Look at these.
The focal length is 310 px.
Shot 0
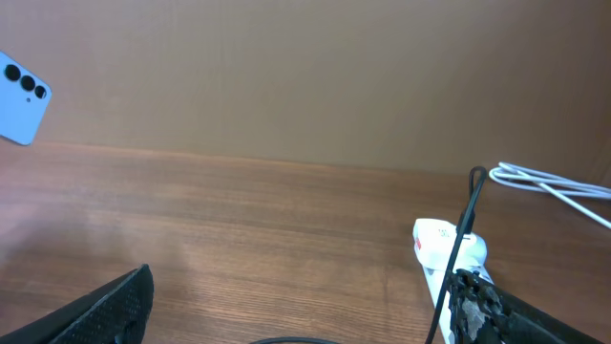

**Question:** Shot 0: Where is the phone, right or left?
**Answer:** left

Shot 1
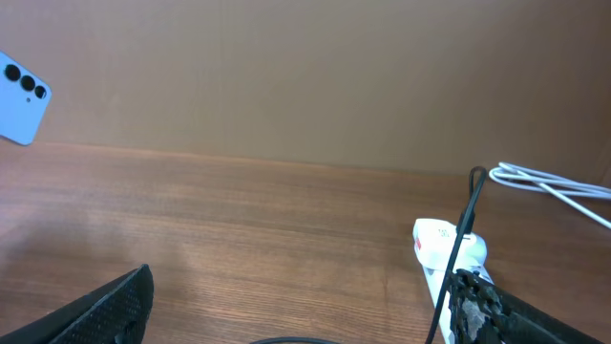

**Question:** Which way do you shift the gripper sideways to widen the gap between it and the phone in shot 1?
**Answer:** right

